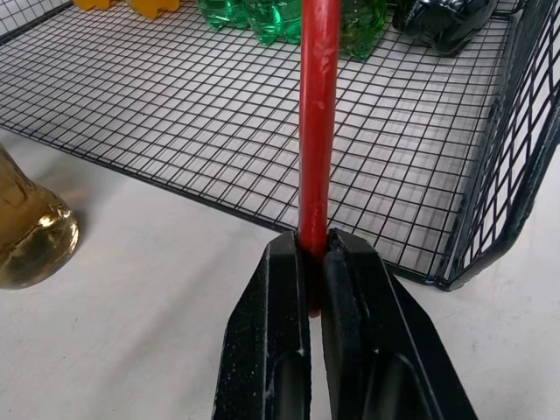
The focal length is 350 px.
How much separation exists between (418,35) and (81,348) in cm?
28.4

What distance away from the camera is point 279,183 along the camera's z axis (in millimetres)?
203

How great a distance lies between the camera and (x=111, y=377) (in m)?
0.148

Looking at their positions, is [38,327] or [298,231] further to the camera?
[38,327]

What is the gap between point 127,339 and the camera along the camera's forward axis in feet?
0.518

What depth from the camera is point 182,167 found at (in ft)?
0.727

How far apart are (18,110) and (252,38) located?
21.2 centimetres

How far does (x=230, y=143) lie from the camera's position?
230 mm

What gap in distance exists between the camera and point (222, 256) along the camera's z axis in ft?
0.582

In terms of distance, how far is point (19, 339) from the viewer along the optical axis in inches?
6.51

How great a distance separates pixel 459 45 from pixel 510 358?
0.210 meters

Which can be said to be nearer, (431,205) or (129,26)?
(431,205)

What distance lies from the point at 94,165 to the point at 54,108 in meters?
0.095

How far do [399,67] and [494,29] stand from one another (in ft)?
0.299

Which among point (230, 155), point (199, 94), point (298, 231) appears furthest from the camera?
point (199, 94)

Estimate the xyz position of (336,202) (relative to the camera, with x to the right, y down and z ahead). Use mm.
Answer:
(34, -4, 189)

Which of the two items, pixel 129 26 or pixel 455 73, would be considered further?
pixel 129 26

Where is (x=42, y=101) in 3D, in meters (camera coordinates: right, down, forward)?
(-0.199, -0.093, 0.292)

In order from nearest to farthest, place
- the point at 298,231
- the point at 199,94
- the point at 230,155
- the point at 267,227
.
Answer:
the point at 298,231, the point at 267,227, the point at 230,155, the point at 199,94

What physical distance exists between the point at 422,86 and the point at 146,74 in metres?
0.226

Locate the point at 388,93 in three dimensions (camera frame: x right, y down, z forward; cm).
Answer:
(8.1, -8.3, 24.4)

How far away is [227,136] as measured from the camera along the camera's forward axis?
0.774 ft

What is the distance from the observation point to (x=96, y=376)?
14.9cm
